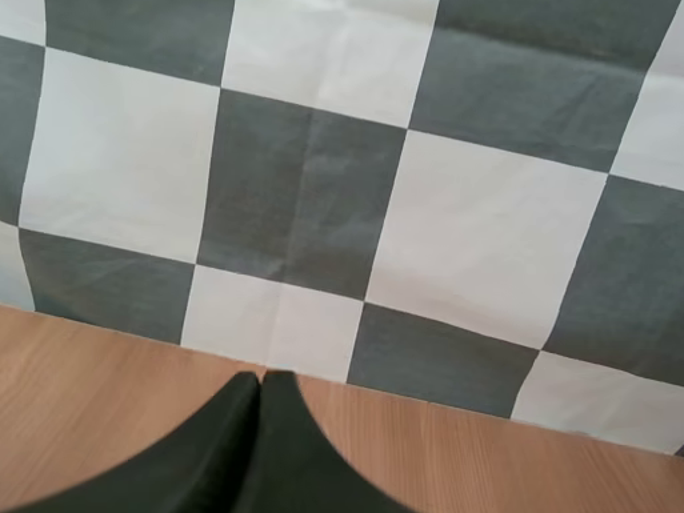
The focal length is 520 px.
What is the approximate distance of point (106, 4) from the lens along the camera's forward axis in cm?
40.3

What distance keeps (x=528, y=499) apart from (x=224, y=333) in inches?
11.27

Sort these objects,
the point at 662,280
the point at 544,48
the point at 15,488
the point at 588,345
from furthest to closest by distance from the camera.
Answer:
the point at 588,345 → the point at 662,280 → the point at 544,48 → the point at 15,488

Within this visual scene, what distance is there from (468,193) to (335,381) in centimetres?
20.7

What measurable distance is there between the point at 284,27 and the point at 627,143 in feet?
0.908

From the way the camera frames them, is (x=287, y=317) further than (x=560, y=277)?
Yes

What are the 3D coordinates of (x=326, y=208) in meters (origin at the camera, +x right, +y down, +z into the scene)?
(-0.014, -0.041, 0.442)

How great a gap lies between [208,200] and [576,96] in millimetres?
305

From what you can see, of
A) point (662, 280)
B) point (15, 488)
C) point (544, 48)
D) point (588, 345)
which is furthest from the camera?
point (588, 345)

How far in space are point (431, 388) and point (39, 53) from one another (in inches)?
17.66

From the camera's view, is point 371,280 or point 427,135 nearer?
point 427,135

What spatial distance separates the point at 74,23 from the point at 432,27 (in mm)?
289

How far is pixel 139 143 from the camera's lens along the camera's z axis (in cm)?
43.5

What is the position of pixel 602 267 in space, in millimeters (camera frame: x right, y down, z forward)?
(208, 8, 420)

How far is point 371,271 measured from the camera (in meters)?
0.454

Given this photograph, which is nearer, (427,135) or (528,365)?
(427,135)

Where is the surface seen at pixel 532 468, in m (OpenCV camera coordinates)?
(0.159, 0.177, 0.436)

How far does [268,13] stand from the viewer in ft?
1.314

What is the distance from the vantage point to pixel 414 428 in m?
0.446

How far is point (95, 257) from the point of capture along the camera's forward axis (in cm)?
45.7

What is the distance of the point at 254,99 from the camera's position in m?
0.419

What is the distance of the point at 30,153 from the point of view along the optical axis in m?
0.437

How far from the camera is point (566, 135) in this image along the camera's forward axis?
39.8 centimetres
